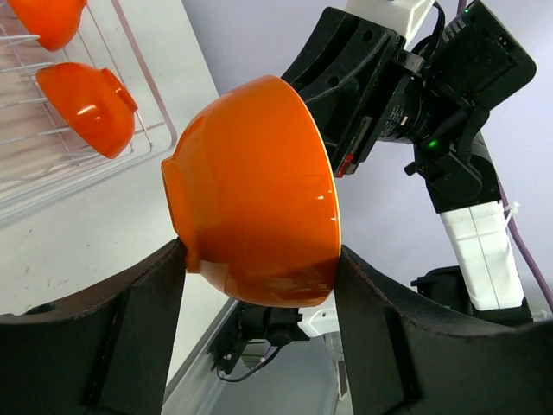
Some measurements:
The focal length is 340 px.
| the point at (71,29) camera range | 14 inches |
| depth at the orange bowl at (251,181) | 5 inches |
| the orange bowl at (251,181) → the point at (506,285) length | 15 inches |
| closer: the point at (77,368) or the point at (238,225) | the point at (77,368) |
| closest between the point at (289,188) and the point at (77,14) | the point at (289,188) |
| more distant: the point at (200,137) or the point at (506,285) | the point at (506,285) |
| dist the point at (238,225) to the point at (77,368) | 3 inches |
